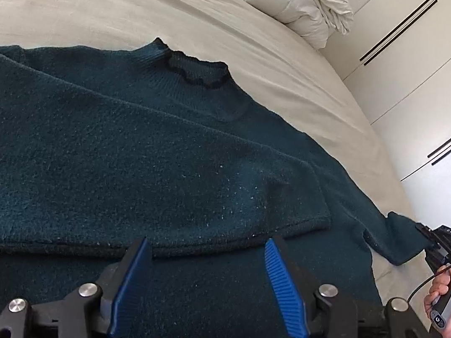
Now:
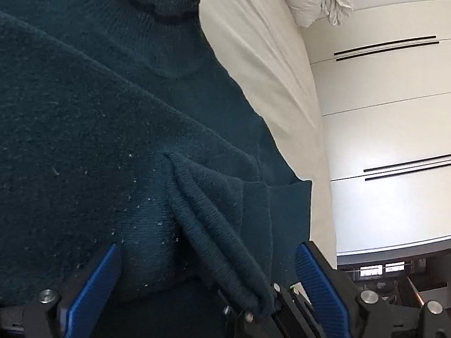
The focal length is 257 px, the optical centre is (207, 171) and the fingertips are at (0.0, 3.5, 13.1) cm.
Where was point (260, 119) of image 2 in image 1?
[304, 134]
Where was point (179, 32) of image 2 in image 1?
[223, 91]
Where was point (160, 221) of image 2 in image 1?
[251, 196]
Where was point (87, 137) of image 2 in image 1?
[194, 158]
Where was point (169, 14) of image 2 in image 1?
[212, 81]
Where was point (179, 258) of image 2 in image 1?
[272, 218]
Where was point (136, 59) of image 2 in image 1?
[205, 114]
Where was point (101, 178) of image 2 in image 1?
[208, 178]
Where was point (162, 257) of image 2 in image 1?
[259, 217]
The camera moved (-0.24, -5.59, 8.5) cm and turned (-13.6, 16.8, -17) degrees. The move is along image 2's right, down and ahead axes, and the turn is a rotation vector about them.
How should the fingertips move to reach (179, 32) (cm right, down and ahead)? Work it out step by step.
In image 1: (223, 91)
Lens distortion: too large to triangulate
Depth by eye ≈ 18.5 cm
Right of the camera ≈ -2.3 cm
Down from the camera ≈ -11.2 cm
Offset = (right, down, depth) - fingertips = (-2.3, -11.2, 18.5) - (0.0, 3.5, 13.1) = (-2.3, -14.7, 5.4) cm
Would the fingertips close on that exact spot? no
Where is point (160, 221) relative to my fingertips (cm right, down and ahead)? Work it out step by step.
In image 1: (251, 196)
Lens distortion: small
Corrected for the turn = (251, 196) rotated by (13.6, -16.8, 17) degrees = (176, 136)
Parallax in y = 136 - 221 = -85 px
Pixels from centre = 136 - 171 = -35 px
Depth = (focal length * move down - pixels from centre * move ahead) / parallax = (257 * (-5.59) - (-35) * 8.5) / (-85) = (-1436.63 - (-297.5)) / (-85) = -1139.13 / (-85) = 13.4 cm
Right of the camera = (x - centre x) * depth / focal length = (160 - 207) * 13.4 / 257 = -2.5 cm
Down from the camera = (y - centre y) * depth / focal length = (221 - 171) * 13.4 / 257 = 2.6 cm
Offset = (right, down, depth) - fingertips = (-2.5, 2.6, 13.4) - (0.0, 3.5, 13.1) = (-2.5, -0.9, 0.3) cm
Would the fingertips close on that exact spot? maybe
